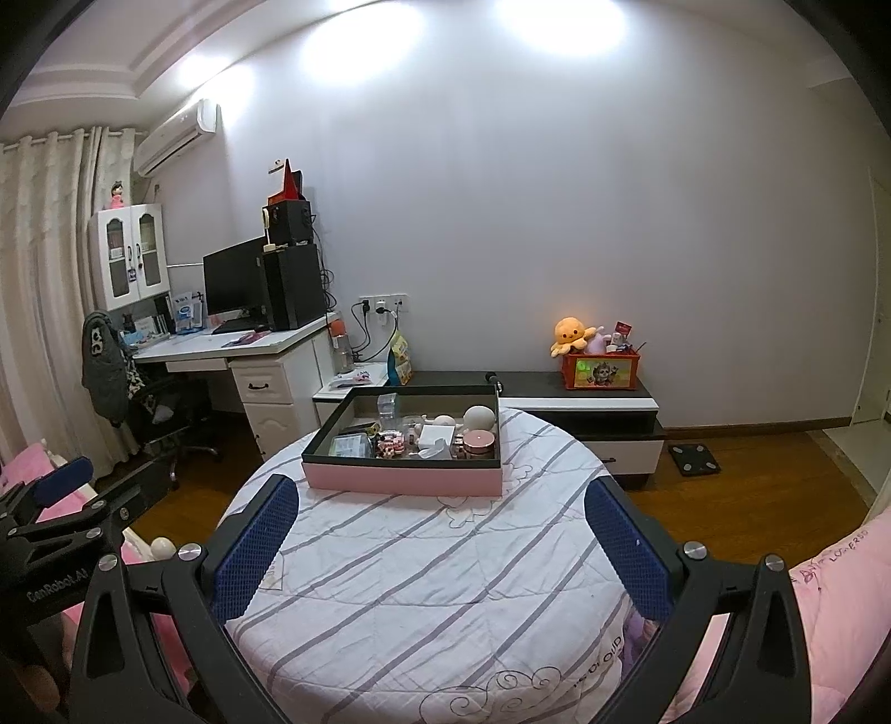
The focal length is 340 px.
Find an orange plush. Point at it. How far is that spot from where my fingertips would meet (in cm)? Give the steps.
Where the fingertips would meet: at (442, 476), depth ≈ 12.9 cm
Orange plush: at (571, 335), depth ≈ 132.6 cm
Forward = object depth - fingertip depth = 132.6 - 12.9 = 119.7 cm
Right of the fingertips ≈ 53.7 cm
Down from the fingertips ≈ -22.5 cm
Distance = √(forward² + right² + down²) = √(119.7² + 53.7² + (-22.5)²) = 133.1 cm
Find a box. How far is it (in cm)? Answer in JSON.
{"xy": [583, 370], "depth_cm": 133.1}
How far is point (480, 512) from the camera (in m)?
0.404
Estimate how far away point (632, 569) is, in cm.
7.5
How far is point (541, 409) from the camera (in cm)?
125.5
